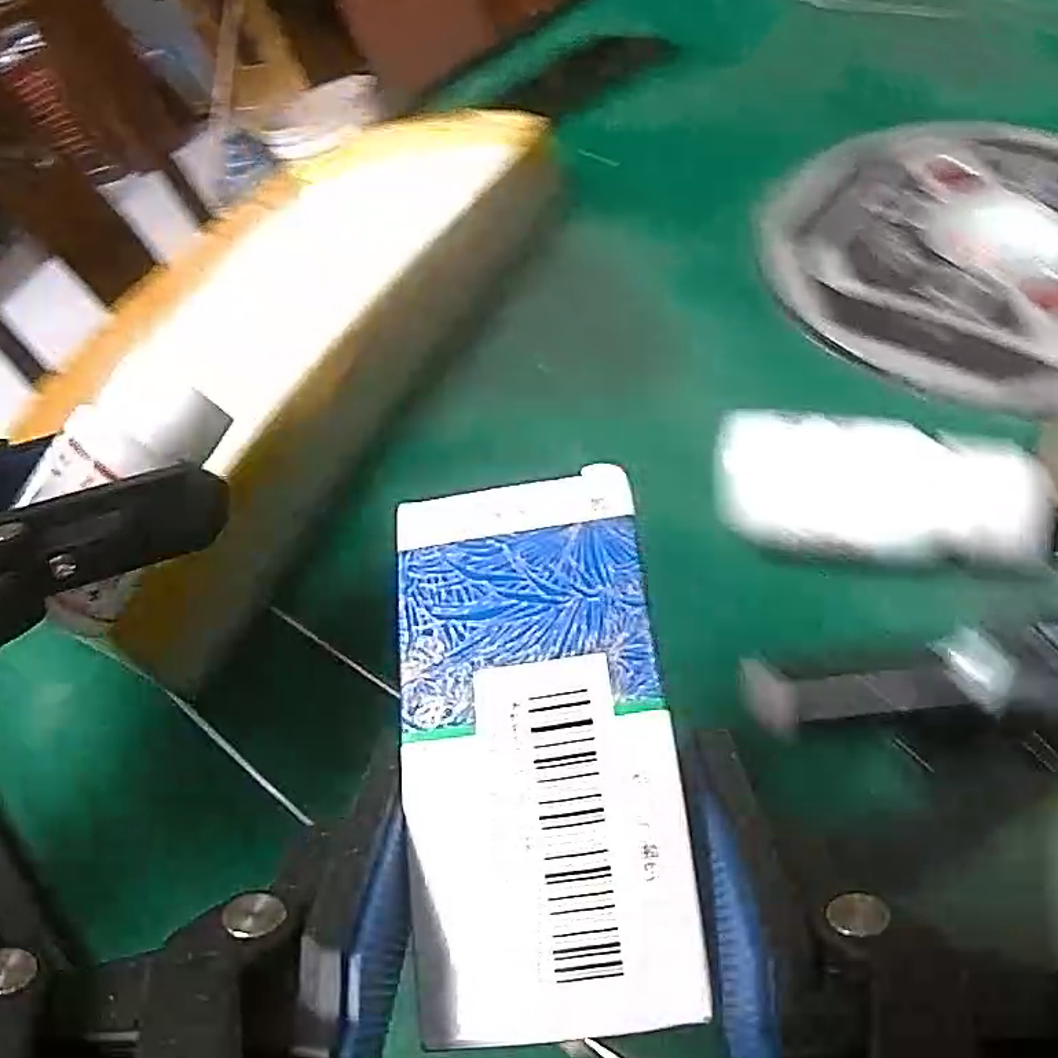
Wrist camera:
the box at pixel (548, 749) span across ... 35mm
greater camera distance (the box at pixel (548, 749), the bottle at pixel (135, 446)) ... The bottle
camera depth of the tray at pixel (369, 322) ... 287mm
